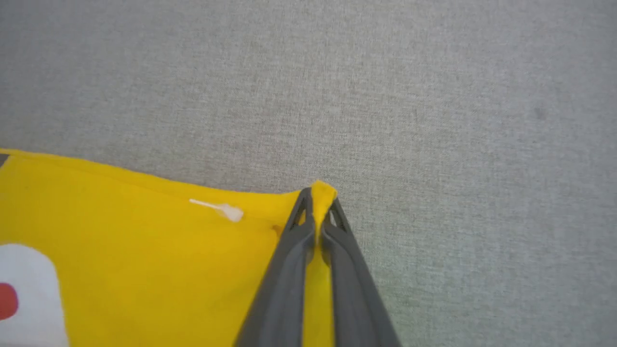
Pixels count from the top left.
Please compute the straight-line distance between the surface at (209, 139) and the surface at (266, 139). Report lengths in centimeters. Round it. 3 cm
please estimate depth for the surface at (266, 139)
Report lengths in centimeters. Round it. 14 cm
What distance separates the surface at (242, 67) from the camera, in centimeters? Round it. 15 cm
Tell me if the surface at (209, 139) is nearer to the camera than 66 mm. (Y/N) N
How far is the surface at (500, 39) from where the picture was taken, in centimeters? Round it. 16 cm
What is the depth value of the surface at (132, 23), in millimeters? 170 mm
